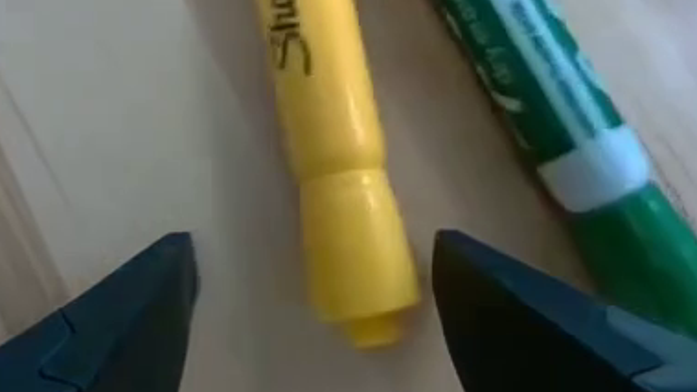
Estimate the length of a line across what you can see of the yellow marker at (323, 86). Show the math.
True span ≈ 1.6 cm
Edge pixels: (275, 96), (371, 78)
Span in pixels = sqrt((371 - 275)^2 + (96 - 78)^2) = 98 px
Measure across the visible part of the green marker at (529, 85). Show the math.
True span ≈ 1.6 cm
Edge pixels: (497, 106), (581, 54)
Span in pixels = sqrt((581 - 497)^2 + (106 - 54)^2) = 99 px
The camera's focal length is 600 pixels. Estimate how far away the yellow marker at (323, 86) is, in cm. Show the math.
Depth = focal length * true span / span in pixels = 600 * 1.6 / 98 = 9.8 cm
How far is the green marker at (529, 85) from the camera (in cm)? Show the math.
Depth = focal length * true span / span in pixels = 600 * 1.6 / 99 = 9.7 cm
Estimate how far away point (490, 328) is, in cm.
8.6
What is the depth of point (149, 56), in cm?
11.1
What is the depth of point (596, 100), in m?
0.101
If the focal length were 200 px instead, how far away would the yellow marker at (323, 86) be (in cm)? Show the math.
Depth = focal length * true span / span in pixels = 200 * 1.6 / 98 = 3.3 cm
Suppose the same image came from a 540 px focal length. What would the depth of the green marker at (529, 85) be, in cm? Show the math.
Depth = focal length * true span / span in pixels = 540 * 1.6 / 99 = 8.7 cm
